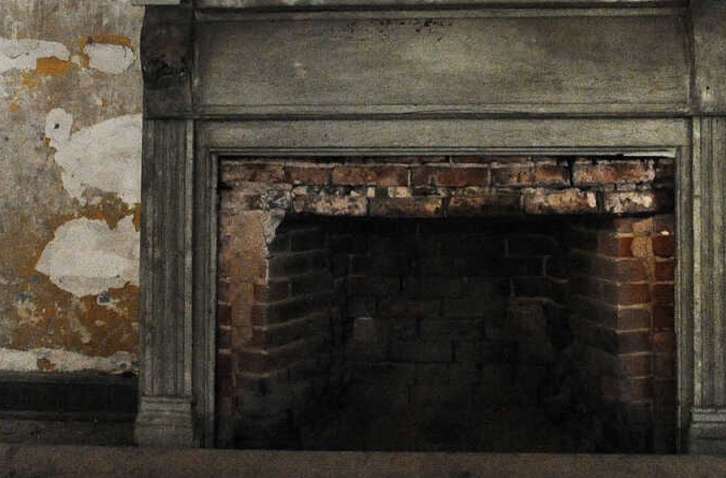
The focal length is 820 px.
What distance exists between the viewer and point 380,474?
2347 millimetres

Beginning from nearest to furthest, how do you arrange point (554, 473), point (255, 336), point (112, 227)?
point (554, 473) → point (255, 336) → point (112, 227)

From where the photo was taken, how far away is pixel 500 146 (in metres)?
2.40

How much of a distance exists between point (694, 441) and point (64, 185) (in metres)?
2.51

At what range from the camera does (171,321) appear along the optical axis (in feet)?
8.78

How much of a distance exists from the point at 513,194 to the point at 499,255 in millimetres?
587

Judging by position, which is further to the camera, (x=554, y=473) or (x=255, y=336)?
(x=255, y=336)

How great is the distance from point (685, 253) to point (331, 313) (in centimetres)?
129

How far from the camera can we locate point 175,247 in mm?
2657

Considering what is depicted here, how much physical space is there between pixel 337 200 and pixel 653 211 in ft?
3.19

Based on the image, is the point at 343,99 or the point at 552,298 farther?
the point at 552,298

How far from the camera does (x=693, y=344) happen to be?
235cm

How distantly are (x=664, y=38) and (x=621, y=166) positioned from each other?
41 cm

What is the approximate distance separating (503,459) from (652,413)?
50 centimetres

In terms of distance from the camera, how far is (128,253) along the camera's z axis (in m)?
3.40

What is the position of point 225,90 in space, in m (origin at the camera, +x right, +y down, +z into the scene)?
(-0.42, -0.47, 2.57)

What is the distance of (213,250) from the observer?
2657 millimetres

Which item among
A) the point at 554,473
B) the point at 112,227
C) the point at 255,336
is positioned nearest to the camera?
the point at 554,473

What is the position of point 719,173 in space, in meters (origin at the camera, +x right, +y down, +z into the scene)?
(1.05, -0.19, 2.29)

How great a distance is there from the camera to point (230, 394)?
2721 millimetres

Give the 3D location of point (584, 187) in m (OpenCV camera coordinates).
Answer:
(0.67, -0.16, 2.41)

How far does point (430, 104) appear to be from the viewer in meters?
2.42
